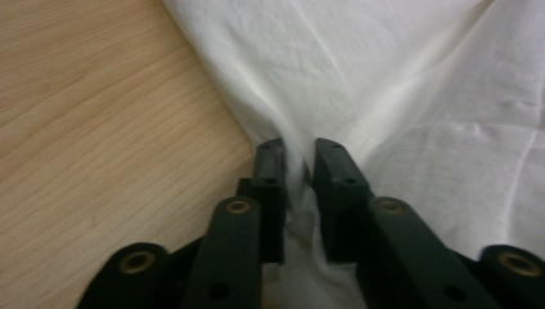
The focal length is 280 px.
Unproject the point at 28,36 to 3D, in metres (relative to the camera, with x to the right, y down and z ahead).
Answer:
(-0.128, -0.062, 0.145)

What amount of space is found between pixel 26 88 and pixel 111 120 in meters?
0.05

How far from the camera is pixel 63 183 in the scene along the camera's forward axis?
111 mm

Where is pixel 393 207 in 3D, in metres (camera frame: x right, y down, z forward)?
(0.030, 0.013, 0.070)

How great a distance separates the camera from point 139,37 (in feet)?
0.49

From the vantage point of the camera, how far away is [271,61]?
0.13m

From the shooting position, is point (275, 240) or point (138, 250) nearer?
point (138, 250)

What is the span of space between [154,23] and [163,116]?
0.06 m

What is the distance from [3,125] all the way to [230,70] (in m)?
0.10

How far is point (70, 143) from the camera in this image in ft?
0.39

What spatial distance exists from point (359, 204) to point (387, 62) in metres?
0.11

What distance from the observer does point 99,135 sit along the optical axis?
12.2 centimetres

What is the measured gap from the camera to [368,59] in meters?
0.15

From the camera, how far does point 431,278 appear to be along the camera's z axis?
0.05 m

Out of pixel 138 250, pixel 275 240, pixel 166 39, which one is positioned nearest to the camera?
pixel 138 250

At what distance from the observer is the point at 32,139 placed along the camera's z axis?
0.12 metres

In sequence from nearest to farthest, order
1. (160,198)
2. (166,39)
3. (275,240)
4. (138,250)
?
1. (138,250)
2. (275,240)
3. (160,198)
4. (166,39)

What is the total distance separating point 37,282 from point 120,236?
0.091ft

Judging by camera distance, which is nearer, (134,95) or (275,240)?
(275,240)

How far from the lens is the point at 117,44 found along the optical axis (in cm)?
14.7

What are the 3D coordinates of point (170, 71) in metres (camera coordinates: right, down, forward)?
(-0.053, -0.043, 0.143)

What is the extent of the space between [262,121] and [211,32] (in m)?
0.05
